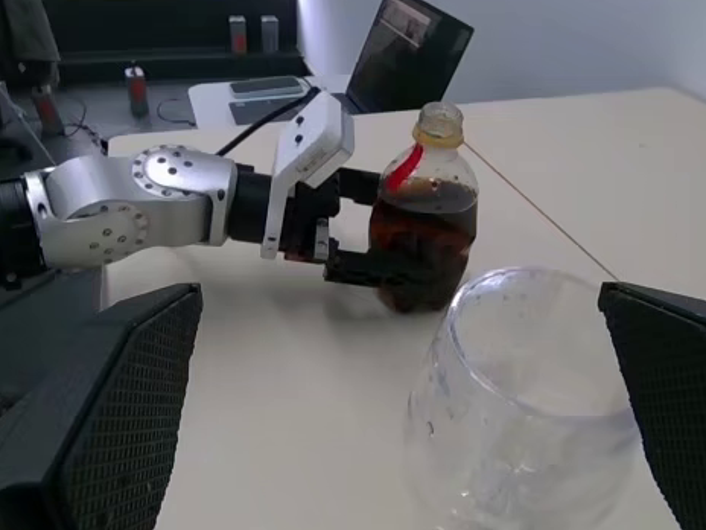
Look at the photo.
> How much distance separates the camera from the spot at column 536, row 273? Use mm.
It's about 193 mm away.
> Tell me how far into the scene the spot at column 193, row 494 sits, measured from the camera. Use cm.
Looks like 31.1 cm.
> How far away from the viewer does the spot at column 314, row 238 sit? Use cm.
I'd estimate 39.7 cm.
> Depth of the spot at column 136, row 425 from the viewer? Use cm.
Looks like 7.5 cm.
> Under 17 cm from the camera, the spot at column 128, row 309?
Yes.
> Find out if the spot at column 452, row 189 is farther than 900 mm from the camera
No.
